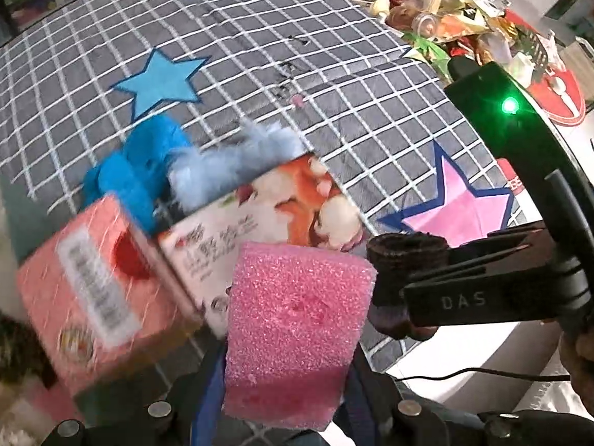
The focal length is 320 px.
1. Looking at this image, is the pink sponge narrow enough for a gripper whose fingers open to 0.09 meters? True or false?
true
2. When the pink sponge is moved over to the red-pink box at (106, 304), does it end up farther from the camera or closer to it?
farther
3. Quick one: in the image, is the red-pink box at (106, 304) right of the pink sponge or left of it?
left
